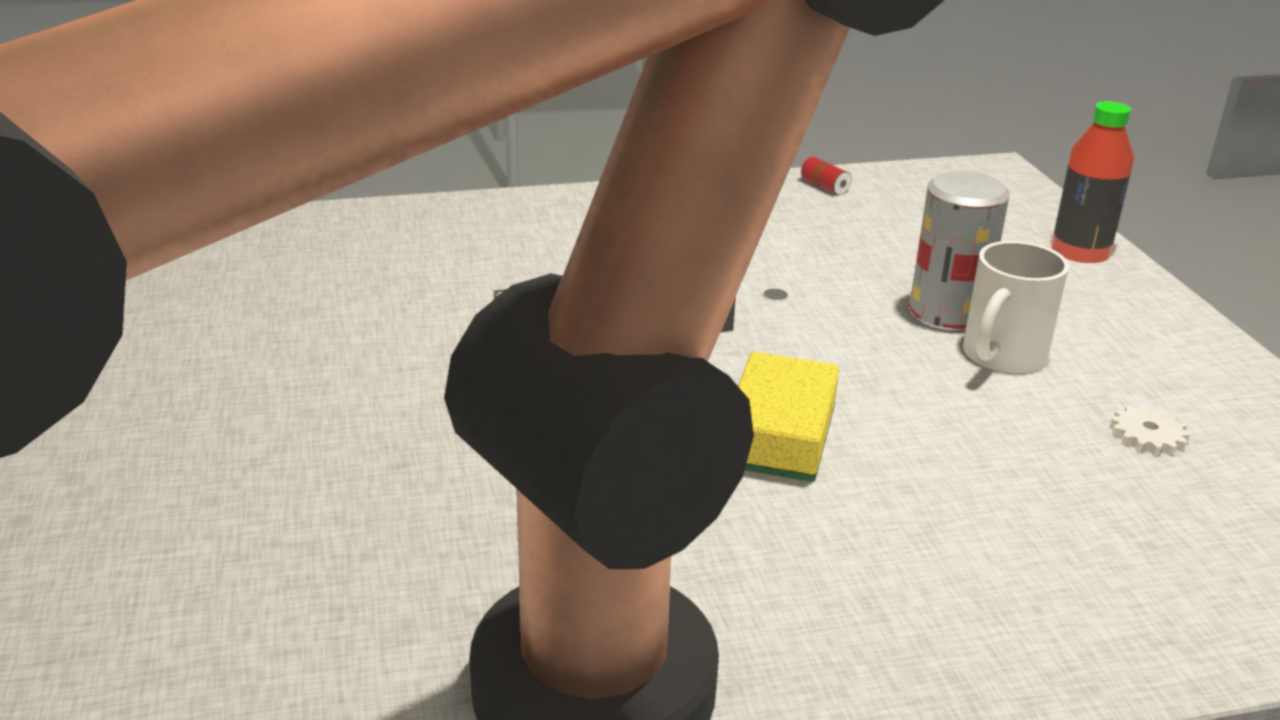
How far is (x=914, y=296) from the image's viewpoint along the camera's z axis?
1.075 metres

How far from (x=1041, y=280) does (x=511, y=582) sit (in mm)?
475

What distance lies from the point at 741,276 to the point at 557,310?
86mm

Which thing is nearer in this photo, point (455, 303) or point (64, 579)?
point (64, 579)

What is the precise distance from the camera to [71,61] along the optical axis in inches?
14.62

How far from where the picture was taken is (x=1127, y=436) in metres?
0.924

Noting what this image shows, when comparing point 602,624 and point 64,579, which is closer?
point 602,624

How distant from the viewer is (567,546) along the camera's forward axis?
0.606 m

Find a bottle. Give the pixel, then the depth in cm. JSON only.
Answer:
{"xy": [1095, 187], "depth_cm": 114.7}

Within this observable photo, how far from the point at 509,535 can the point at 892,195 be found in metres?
0.664

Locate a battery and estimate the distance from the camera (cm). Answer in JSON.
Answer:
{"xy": [826, 175], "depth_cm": 130.1}

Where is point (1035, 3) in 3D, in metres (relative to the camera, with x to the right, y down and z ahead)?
(1.401, -1.263, 4.459)

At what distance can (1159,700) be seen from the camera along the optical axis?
71.2 cm

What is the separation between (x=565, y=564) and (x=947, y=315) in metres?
0.550

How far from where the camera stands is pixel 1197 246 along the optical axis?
278.2cm

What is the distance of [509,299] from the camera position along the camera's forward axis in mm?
611

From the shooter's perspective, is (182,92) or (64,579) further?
(64,579)

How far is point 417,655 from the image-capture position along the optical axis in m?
0.728

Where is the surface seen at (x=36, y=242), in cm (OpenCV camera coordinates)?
(-16.6, -3.2, 34.5)
